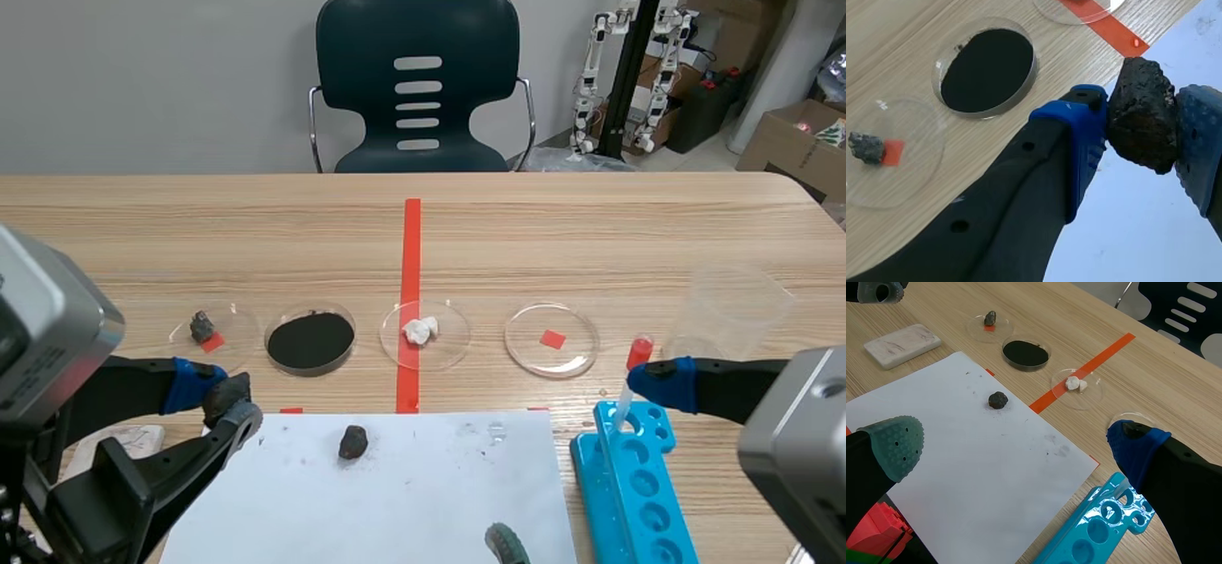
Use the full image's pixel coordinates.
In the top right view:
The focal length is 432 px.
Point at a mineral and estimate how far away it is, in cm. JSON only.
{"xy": [1143, 116], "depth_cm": 13.5}
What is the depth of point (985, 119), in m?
0.33
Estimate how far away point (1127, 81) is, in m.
0.15
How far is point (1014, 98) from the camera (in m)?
0.33
